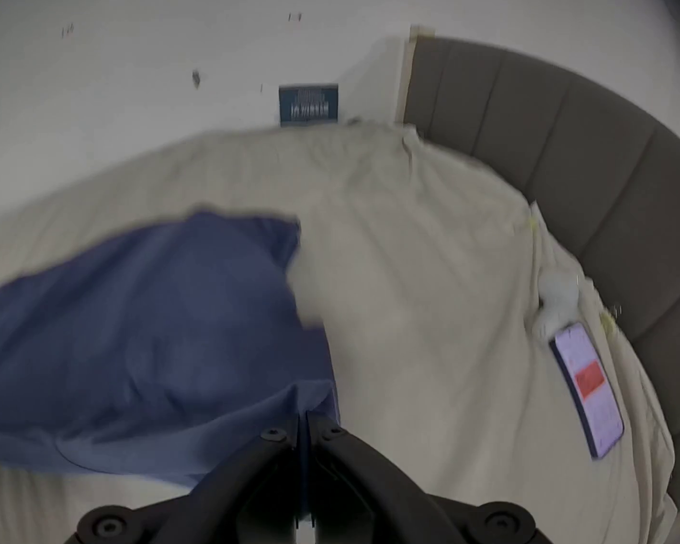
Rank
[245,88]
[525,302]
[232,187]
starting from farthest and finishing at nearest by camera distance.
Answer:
[245,88] > [232,187] > [525,302]

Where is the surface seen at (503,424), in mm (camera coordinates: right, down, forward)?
(159, 137, 201)

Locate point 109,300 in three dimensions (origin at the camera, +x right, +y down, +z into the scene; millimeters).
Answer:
(-235, 24, 210)

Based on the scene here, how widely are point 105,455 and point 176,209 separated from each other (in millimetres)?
360

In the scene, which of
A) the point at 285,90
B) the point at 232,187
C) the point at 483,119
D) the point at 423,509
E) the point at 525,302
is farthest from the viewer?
the point at 285,90

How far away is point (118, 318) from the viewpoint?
204mm

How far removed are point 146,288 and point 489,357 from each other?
0.36 meters

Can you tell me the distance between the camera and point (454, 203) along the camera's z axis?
42.7 centimetres

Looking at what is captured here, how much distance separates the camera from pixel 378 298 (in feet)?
0.94

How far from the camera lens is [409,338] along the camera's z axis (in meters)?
0.26

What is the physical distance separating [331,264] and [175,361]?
7.73 inches

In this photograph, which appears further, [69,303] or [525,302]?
[525,302]

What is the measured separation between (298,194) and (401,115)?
0.56 meters

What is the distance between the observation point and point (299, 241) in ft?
1.09

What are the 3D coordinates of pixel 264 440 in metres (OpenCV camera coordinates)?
(-0.024, 0.055, 0.076)

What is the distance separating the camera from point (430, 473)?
17.1cm

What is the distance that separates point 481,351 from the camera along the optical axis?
252 millimetres

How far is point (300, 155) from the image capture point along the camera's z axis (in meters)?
0.53

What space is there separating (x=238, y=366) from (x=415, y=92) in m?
0.77

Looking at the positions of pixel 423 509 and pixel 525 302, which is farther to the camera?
pixel 525 302

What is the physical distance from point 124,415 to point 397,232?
0.37 meters

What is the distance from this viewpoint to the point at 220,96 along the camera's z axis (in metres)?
0.59

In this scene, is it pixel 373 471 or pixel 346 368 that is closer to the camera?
pixel 373 471
